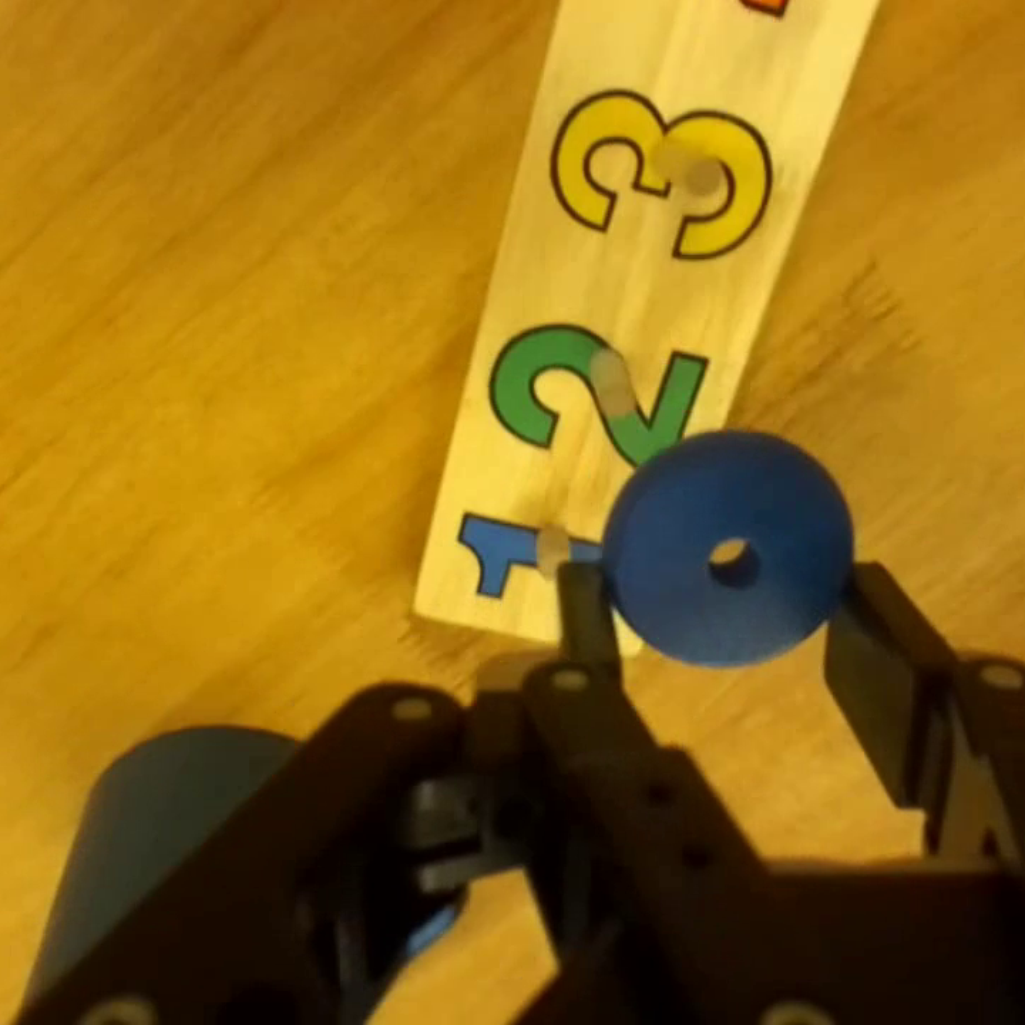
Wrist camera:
Answer: to be horizontally centred in the photo, the blue disk moves left.
Vertical direction in the photo, the numbered board at (652, 292) to the blue disk: down.
